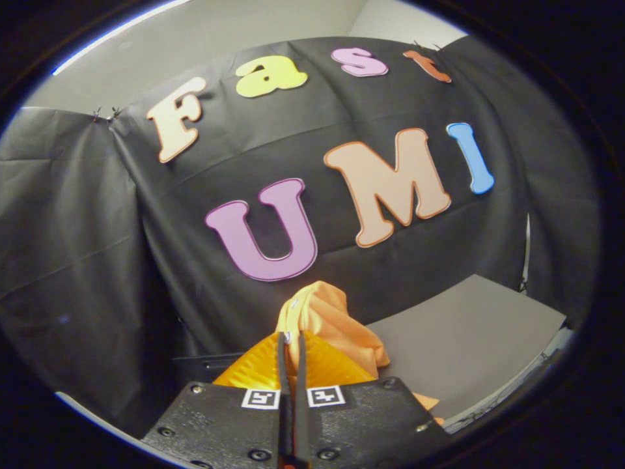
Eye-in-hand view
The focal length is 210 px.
Distance between the spot at pixel [194, 280] and the spot at pixel [153, 208] please
Report lengths in centimeters.
Answer: 30.5 centimeters
Depth reading at the spot at pixel [153, 208] (centimeters)?
Answer: 54.0 centimeters
Is the spot at pixel [400, 163] less than 25 centimeters out from the lens? Yes or no?
Answer: No
distance camera the spot at pixel [385, 181]
Report lengths in centimeters.
Answer: 53.4 centimeters
how far the spot at pixel [387, 96] from the spot at pixel [340, 385]
Report lengths in centimeters.
Answer: 75.4 centimeters
Answer this for the image: the spot at pixel [194, 280] closer to the camera than the spot at pixel [340, 385]? Yes or no?
Answer: No
Quick one: depth of the spot at pixel [387, 96] (centimeters)?
Answer: 50.6 centimeters
